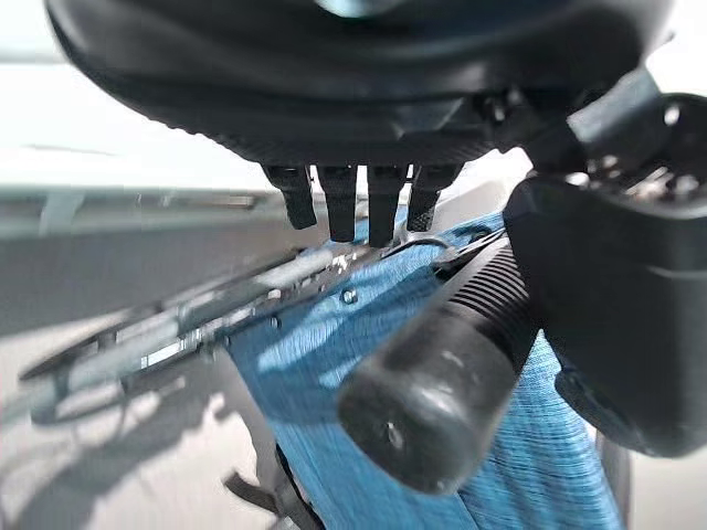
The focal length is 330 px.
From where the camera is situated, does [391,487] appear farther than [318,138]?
Yes

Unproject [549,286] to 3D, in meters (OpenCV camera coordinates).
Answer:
(0.038, 0.002, 0.070)

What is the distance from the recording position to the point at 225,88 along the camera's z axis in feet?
0.182

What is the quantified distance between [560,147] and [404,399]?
0.174ft

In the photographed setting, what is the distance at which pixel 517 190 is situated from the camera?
0.219 ft

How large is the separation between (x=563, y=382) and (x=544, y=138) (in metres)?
0.061

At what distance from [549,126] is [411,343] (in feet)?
0.157

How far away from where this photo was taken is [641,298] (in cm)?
5.6

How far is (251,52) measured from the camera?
0.049m

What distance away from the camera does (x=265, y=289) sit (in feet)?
0.706

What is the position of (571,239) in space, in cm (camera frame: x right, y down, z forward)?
(3.7, -0.7, 6.1)

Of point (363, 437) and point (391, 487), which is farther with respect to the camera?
point (391, 487)

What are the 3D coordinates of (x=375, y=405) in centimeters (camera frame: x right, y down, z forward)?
(0.1, 2.2, 5.7)

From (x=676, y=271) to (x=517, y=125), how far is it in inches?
1.41

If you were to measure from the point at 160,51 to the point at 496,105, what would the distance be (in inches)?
2.16

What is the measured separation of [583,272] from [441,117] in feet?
0.130

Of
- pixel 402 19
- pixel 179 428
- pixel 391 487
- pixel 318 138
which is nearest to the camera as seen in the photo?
pixel 402 19

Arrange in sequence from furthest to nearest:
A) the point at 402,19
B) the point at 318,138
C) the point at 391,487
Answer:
1. the point at 391,487
2. the point at 318,138
3. the point at 402,19

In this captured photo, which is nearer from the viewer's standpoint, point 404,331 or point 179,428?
point 404,331

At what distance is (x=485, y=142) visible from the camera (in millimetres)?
71

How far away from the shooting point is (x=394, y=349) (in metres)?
0.065

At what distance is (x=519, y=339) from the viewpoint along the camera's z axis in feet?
0.253

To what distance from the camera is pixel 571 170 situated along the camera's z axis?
61 mm
